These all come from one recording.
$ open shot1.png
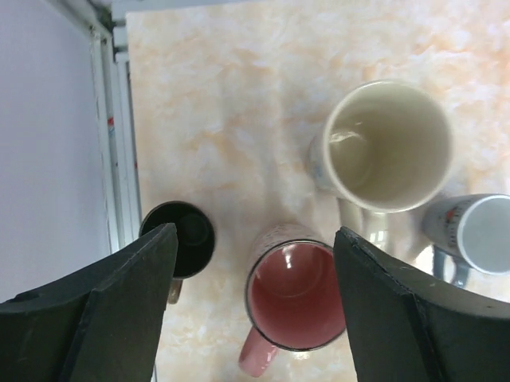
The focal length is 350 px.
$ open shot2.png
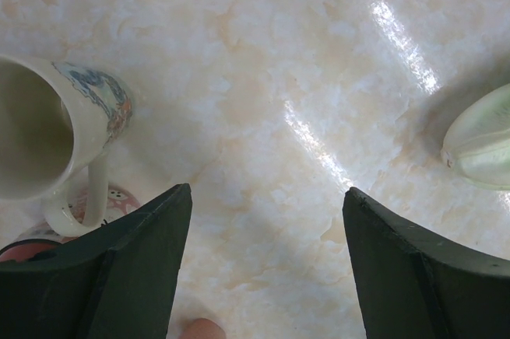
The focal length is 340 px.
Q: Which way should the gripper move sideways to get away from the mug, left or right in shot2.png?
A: right
